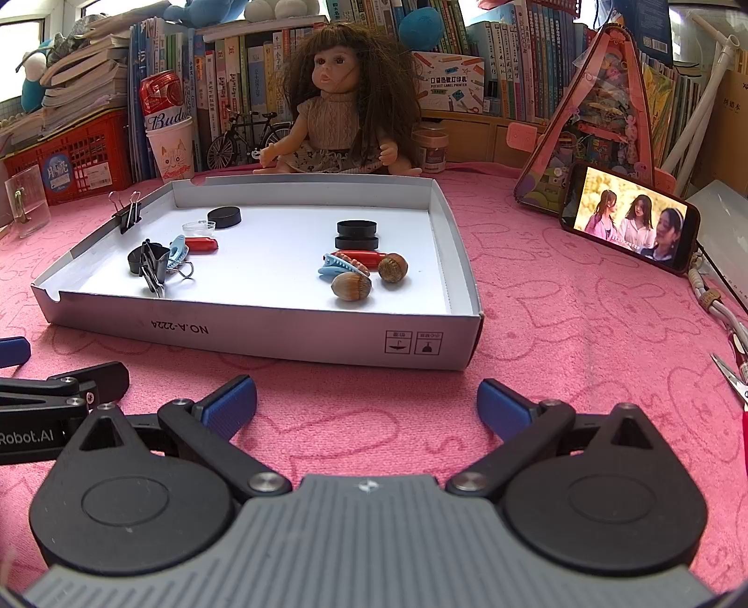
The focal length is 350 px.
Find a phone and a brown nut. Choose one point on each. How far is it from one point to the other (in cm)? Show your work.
Phone: at (608, 207), depth ≈ 30.0 cm
Brown nut: at (349, 285), depth ≈ 21.0 cm
Difference in the image plane ≈ 28.2 cm
Depth difference = 30.0 - 21.0 = 9.0 cm
Distance = sqrt(difference in the image plane^2 + depth difference^2) = sqrt(28.2^2 + 9.0^2) = 29.6 cm
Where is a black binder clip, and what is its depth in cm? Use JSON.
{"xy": [128, 216], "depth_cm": 27.3}
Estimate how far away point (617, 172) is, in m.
0.287
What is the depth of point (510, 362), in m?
0.177
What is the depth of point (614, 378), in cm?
16.2
